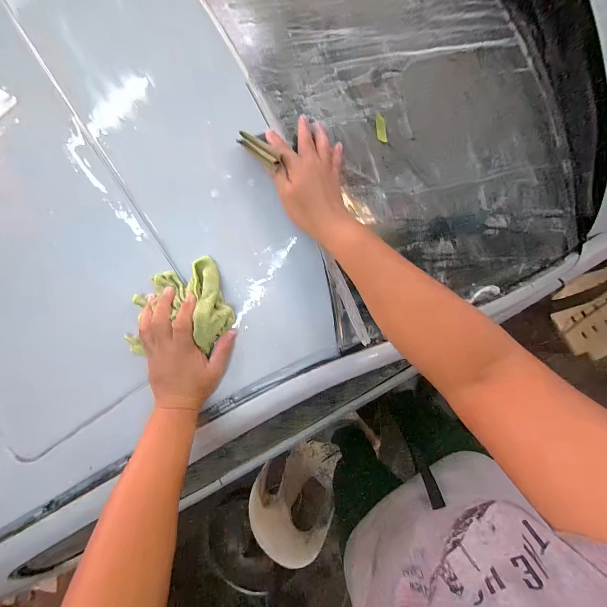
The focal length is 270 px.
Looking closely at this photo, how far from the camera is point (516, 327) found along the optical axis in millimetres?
1253

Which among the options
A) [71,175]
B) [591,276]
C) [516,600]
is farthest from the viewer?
[71,175]

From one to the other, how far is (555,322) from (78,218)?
2.10m

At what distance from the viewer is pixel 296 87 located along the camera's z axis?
16.41 inches

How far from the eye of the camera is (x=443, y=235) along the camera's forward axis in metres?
0.50

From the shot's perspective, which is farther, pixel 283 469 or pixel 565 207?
pixel 283 469

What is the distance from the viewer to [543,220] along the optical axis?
650 millimetres

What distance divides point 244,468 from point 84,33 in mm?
1062

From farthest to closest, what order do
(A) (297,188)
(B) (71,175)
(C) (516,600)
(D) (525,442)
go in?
1. (B) (71,175)
2. (A) (297,188)
3. (D) (525,442)
4. (C) (516,600)

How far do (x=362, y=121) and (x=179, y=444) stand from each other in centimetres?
55.0

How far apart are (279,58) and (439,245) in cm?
40.1

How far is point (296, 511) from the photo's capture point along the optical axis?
1.17m

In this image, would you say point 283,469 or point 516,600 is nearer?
point 516,600

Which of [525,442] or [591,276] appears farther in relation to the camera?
[591,276]

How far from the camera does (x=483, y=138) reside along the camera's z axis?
21.83 inches

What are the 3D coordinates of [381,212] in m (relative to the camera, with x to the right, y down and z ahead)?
(0.129, -0.151, 0.451)

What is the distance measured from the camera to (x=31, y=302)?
1027mm

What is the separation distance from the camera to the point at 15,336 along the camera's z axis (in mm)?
1015

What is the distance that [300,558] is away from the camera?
103.9cm

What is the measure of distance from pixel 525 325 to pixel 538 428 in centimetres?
128.6

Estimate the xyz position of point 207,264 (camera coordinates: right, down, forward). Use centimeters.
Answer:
(-13.5, -5.5, 38.4)

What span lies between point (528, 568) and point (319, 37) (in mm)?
685

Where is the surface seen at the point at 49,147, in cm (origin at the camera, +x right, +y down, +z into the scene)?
(-97.4, -59.6, 104.5)
